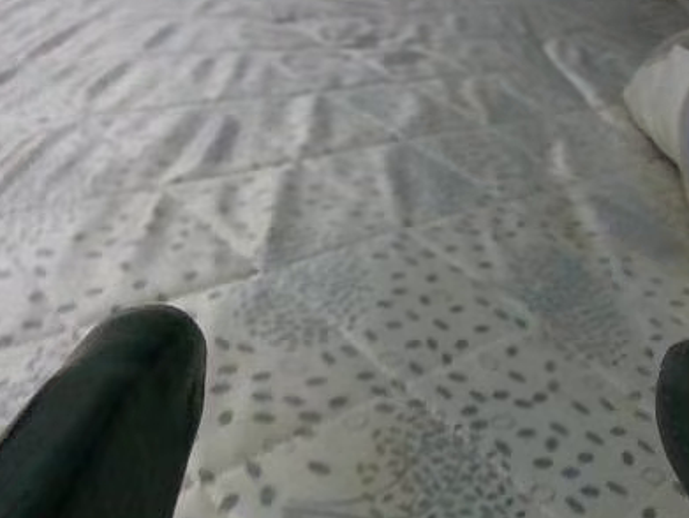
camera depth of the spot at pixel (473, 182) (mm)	504
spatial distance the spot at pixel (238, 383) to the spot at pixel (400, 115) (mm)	345
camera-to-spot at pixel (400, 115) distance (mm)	588
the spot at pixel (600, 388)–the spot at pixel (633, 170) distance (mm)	303
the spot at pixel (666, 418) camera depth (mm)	98
